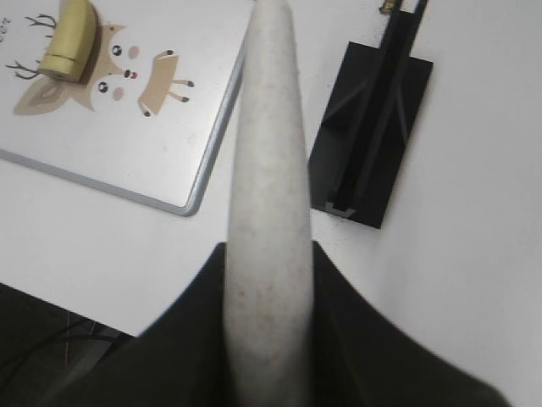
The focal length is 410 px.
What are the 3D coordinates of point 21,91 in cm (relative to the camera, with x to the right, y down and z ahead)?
(-25.2, -9.6, 42.1)

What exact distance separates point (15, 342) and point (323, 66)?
1362 mm

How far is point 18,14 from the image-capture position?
1.409 ft

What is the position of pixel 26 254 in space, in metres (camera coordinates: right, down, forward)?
(-0.239, 0.065, 0.407)

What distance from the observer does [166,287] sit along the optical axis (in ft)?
1.265

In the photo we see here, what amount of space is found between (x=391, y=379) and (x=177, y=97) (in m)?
0.372

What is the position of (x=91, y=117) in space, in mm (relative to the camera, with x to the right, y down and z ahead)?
(-176, -69, 408)

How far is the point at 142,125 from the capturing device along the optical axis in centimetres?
40.0

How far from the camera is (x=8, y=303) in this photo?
129.7cm

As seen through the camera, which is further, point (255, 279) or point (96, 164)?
point (96, 164)

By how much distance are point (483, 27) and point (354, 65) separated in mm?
118

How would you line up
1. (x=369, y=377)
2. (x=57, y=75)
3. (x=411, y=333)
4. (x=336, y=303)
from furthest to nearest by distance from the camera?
(x=57, y=75) → (x=411, y=333) → (x=336, y=303) → (x=369, y=377)

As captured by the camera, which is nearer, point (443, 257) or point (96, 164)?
point (443, 257)

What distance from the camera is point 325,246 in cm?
37.3

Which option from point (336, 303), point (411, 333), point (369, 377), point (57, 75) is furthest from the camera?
point (57, 75)

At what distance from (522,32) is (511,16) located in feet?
0.057

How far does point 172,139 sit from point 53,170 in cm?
12.3

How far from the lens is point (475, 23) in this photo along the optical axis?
0.374 metres

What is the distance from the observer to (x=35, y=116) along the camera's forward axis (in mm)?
416

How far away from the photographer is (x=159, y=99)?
1.313 ft

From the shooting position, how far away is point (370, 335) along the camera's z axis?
0.073 metres

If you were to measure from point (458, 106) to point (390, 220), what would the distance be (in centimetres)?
11.8

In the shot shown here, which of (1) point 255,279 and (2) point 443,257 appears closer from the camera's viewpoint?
(1) point 255,279
